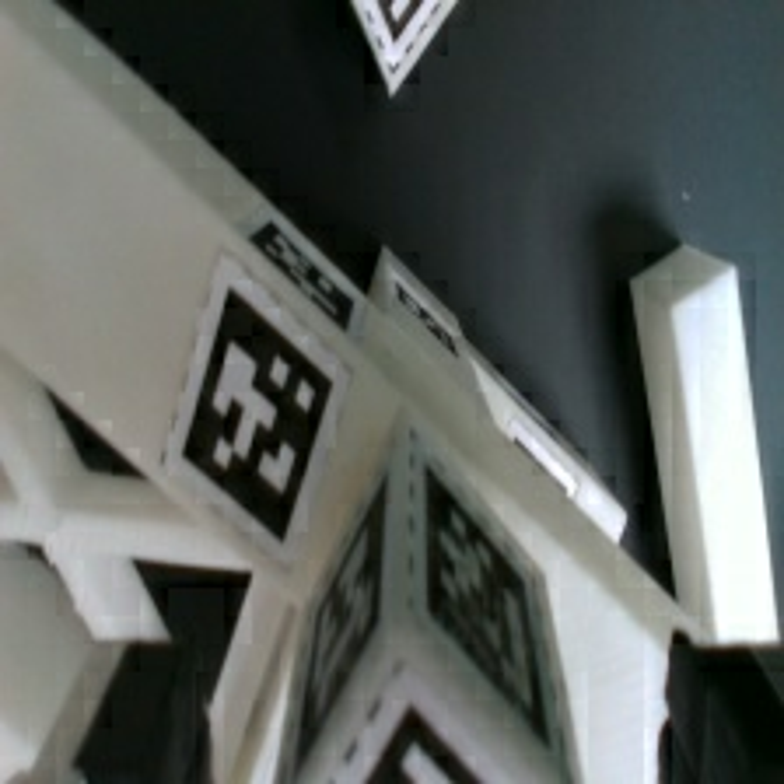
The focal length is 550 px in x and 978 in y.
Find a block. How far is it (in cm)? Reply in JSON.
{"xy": [687, 306], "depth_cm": 16.8}
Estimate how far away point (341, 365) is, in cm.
9.6
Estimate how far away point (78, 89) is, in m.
0.088
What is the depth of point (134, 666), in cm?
7.2
